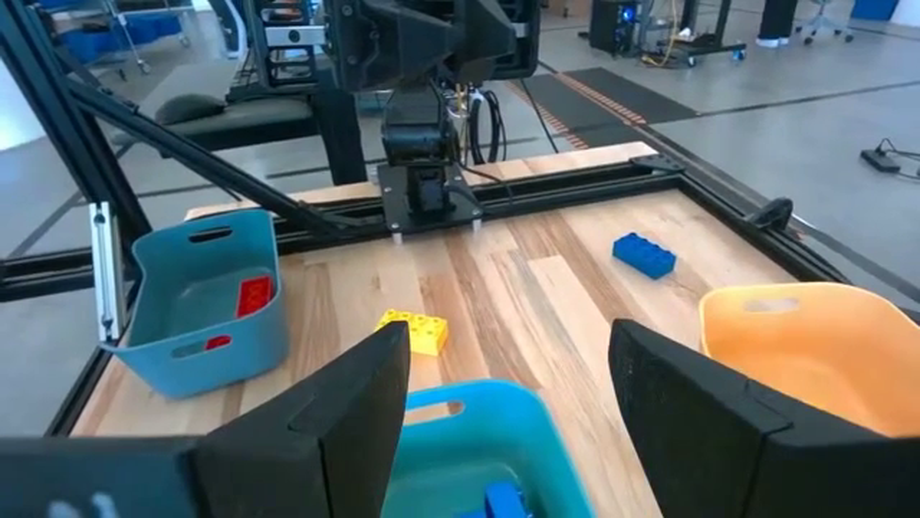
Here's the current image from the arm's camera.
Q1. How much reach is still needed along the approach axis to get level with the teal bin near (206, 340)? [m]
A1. around 0.239 m

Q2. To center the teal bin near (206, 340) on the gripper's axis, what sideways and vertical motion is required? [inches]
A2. 9.0 in to the left, then 5.4 in down

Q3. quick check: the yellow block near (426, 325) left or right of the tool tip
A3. left

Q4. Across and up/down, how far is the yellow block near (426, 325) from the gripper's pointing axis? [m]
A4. 0.050 m to the left, then 0.157 m down

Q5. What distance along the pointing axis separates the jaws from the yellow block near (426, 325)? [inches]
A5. around 11.8 in

